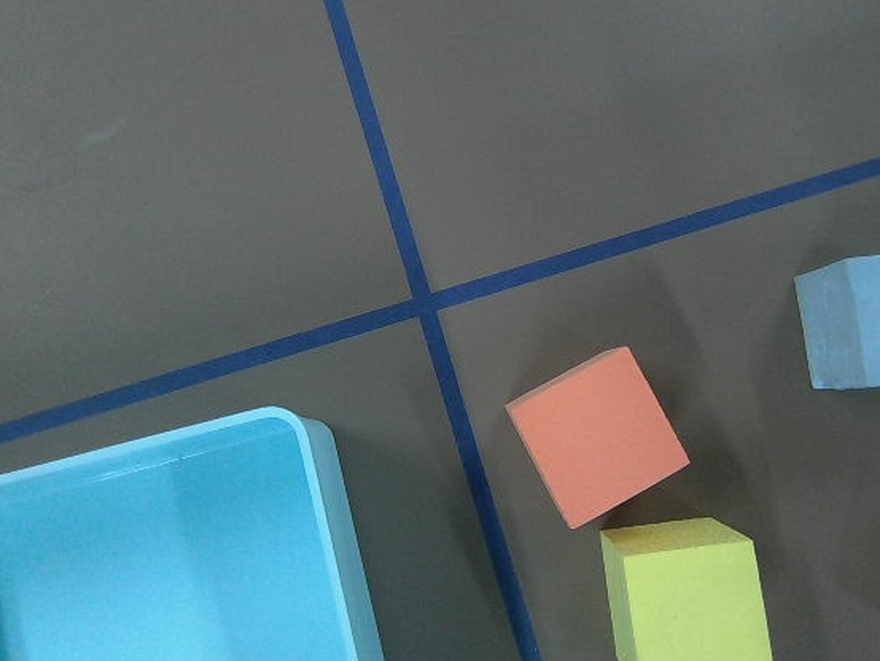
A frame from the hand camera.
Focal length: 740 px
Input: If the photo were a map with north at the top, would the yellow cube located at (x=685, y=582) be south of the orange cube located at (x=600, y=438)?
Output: yes
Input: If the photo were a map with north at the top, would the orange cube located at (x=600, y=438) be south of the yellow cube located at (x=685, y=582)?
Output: no
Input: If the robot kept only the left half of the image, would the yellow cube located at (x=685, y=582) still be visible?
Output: no
